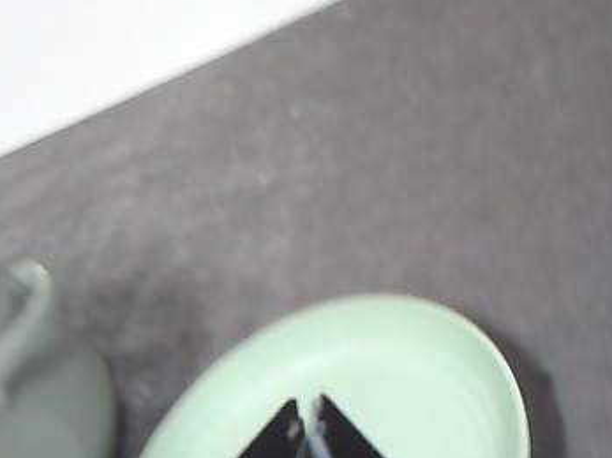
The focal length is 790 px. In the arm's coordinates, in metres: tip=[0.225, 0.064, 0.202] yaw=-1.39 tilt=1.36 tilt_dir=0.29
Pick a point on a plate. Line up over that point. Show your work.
Plate: at (418, 393)
Going straight down, the gripper lands: below the image
Offset right in the image: about -0.022 m
Offset up in the image: about 0.180 m
Image right, in the arm's axes = (cos(yaw), sin(yaw)) = (cos(-1.39), sin(-1.39)) = (0.180, -0.984)
Image up, in the arm's axes = (-sin(yaw), cos(yaw)) = (0.984, 0.180)
Move = offset right * image right + offset up * image up = -0.022 * (0.180, -0.984) + 0.180 * (0.984, 0.180) = (0.173, 0.054) m
New position = tip + move = (0.225, 0.064) + (0.173, 0.054) = (0.398, 0.118) m
Distance to move = sqrt(0.173^2 + 0.054^2) = 0.181 m
Already lined up (within 0.02 m)? 0.181 >= 0.02, so no
